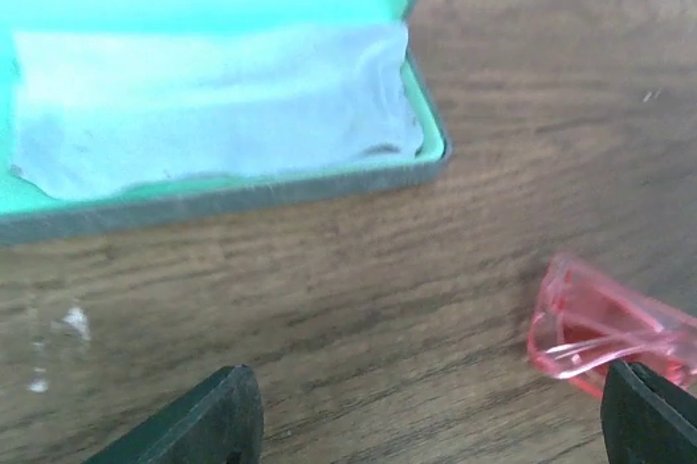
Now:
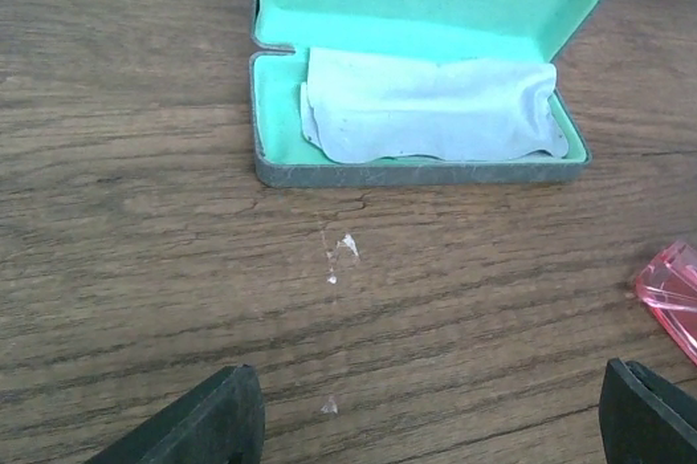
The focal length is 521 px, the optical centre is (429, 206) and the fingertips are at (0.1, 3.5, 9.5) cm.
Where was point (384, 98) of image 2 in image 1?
[153, 94]
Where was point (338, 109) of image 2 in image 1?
[77, 118]
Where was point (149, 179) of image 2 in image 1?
out of view
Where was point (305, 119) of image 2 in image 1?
[14, 141]
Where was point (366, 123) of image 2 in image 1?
[123, 135]
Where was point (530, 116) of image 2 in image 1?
[376, 96]
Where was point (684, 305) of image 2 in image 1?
[575, 343]
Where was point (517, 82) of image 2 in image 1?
[354, 52]
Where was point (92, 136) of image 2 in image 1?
out of view
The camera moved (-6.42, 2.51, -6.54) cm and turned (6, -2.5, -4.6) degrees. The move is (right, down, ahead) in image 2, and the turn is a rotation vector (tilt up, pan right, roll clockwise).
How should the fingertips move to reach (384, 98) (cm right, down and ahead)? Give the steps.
In image 1: (153, 94)
Lens distortion: small
With the camera's turn undone = (153, 94) rotated by (-6, 2.5, 4.6) degrees = (193, 132)
Shift in x = 193 − 384 = -191 px
Pixels from centre = 193 − 429 = -236 px
Depth = (focal length × move right − pixels from centre × move ahead) ÷ shift = (521 × (-6.42) − (-236) × (-6.54)) ÷ (-191) = (-3344.82 − 1543.44) ÷ (-191) = -4888.26 ÷ (-191) = 25.6 cm
Right of the camera = (x − centre x) × depth ÷ focal length = (384 − 429) × 25.6 ÷ 521 = -2.2 cm
Down from the camera = (y − centre y) × depth ÷ focal length = (98 − 206) × 25.6 ÷ 521 = -5.3 cm
From the fingertips = (right, down, depth) − fingertips = (-2.2, -5.3, 25.6) − (0.1, 3.5, 9.5) = (-2.3, -8.8, 16.1) cm
Between the fingers? no
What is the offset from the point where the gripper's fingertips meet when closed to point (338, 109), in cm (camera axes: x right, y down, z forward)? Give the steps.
In image 1: (77, 118)
Lens distortion: small
With the camera's turn undone = (77, 118) rotated by (-6, 2.5, 4.6) degrees = (120, 149)
Shift in x = 120 − 338 = -218 px
Pixels from centre = 120 − 429 = -309 px
Depth = (focal length × move right − pixels from centre × move ahead) ÷ shift = (521 × (-6.42) − (-309) × (-6.54)) ÷ (-218) = (-3344.82 − 2020.86) ÷ (-218) = -5365.68 ÷ (-218) = 24.6 cm
Right of the camera = (x − centre x) × depth ÷ focal length = (338 − 429) × 24.6 ÷ 521 = -4.3 cm
Down from the camera = (y − centre y) × depth ÷ focal length = (109 − 206) × 24.6 ÷ 521 = -4.6 cm
From the fingertips = (right, down, depth) − fingertips = (-4.3, -4.6, 24.6) − (0.1, 3.5, 9.5) = (-4.4, -8.1, 15.1) cm
Between the fingers? no
